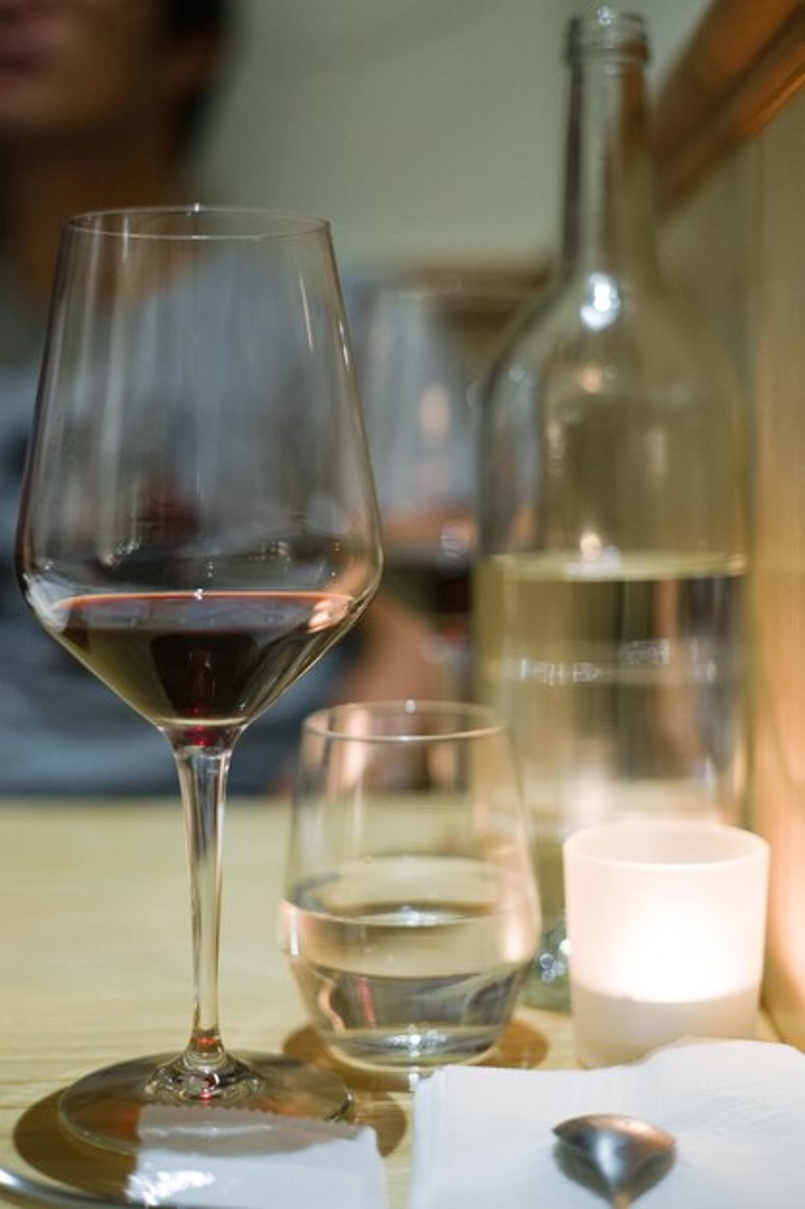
<question>Please work out how wide the wine glass located at (195, 539) is.</question>
<answer>approximately 87mm</answer>
<question>Estimate depth: the wine glass stem.</question>
<answer>approximately 637mm</answer>
<question>narrower than 100mm, the glass wine bottle?</question>
<answer>yes</answer>
<question>Longest side of the wine glass stem — how long?</question>
<answer>approximately 80mm</answer>
<question>The water glass located at (410, 883) — how wide is it in reality?</question>
<answer>approximately 66mm</answer>
<question>What distance is the wine glass located at (195, 539) from the camera at?</question>
<answer>approximately 612mm</answer>
<question>Compute the real length of the water glass located at (410, 883).</question>
<answer>approximately 98mm</answer>
<question>From the image, estimate how long the glass wine bottle really is.</question>
<answer>approximately 310mm</answer>
